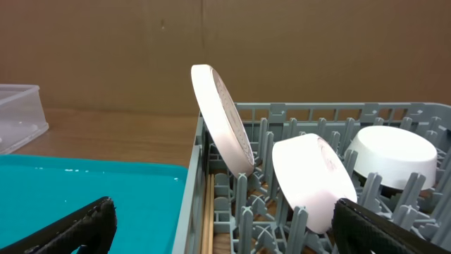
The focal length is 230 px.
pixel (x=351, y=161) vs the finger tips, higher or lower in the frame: higher
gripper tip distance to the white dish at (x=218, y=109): 17.4 cm
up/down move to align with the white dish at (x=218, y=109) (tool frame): down 2.0 cm
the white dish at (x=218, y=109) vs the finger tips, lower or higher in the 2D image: higher
